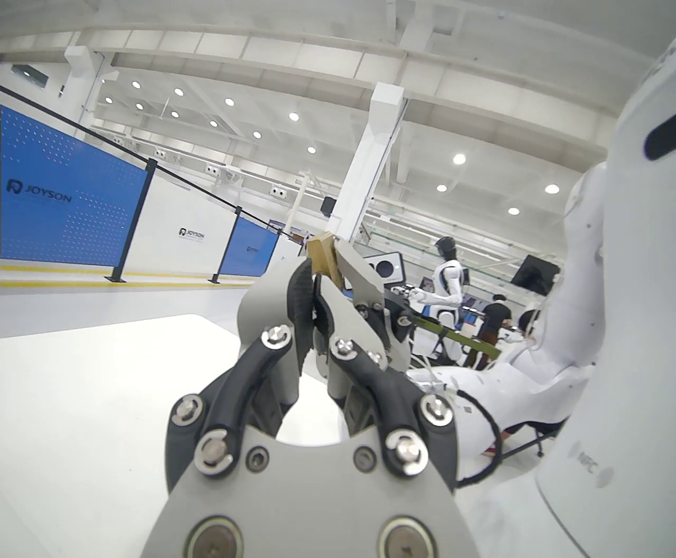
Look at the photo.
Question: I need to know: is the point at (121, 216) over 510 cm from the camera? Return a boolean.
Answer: False

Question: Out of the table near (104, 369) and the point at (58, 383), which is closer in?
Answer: The point at (58, 383), it seems.

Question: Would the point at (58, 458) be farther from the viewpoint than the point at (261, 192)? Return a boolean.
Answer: False

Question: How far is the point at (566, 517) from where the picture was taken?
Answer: Somewhere near 13.7 cm.

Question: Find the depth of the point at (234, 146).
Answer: Estimated at 723.9 cm.

